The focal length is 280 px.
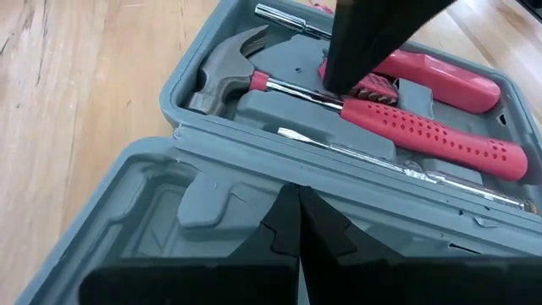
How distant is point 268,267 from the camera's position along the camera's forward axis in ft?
0.11

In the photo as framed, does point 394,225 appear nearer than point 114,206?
No

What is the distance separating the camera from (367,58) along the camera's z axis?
0.12m

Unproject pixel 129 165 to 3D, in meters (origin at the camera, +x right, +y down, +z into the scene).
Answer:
(-0.051, 0.004, 0.097)

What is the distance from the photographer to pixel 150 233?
0.10m

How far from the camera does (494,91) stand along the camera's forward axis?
166 millimetres

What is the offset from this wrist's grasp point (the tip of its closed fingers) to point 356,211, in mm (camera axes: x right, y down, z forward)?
(24, 4, 2)

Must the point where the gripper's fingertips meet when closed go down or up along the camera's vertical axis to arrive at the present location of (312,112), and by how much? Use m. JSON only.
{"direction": "up", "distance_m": 0.039}

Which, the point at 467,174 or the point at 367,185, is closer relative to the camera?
the point at 367,185

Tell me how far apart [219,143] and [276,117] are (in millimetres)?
32

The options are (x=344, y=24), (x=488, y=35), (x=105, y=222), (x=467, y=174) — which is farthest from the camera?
(x=488, y=35)

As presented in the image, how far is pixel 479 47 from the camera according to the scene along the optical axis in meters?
0.21

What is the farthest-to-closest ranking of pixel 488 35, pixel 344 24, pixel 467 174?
pixel 488 35 > pixel 467 174 > pixel 344 24

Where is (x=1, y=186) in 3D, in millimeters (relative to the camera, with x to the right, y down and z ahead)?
(-91, 11, 91)

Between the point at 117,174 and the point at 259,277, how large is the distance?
0.08 metres

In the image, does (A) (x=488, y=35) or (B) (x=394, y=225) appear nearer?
(B) (x=394, y=225)

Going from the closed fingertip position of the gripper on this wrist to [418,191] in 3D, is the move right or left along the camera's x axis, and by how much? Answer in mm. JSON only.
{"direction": "right", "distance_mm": 51}

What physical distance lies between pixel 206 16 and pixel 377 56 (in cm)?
10.0

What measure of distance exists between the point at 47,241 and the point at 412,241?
0.438 ft

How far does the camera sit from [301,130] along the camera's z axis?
0.414 ft

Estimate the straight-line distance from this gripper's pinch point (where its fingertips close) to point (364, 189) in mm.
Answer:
28

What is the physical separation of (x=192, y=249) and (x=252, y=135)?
48 mm

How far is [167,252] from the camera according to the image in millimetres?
98

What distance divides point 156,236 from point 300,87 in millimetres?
91

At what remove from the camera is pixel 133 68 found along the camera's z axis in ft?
0.42

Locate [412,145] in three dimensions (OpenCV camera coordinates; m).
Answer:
(0.068, -0.005, 0.133)

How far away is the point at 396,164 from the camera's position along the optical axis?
0.13m
